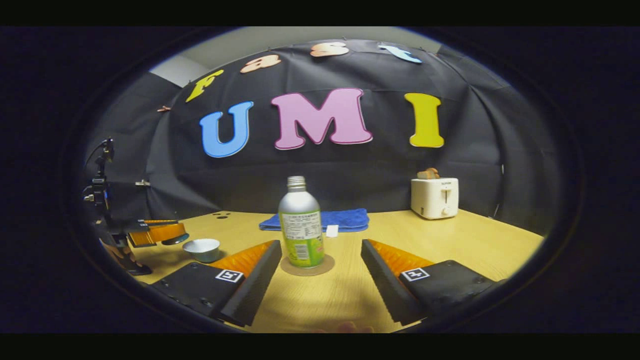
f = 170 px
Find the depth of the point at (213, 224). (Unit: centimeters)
Around 49.1 centimeters
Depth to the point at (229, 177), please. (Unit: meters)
Around 0.633 meters
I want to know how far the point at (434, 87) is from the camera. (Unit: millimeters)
Around 433 millimeters
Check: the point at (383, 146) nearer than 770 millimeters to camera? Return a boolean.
True
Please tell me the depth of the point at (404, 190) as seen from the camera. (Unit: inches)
Around 22.2 inches
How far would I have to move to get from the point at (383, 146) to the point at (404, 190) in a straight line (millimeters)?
Around 213 millimeters
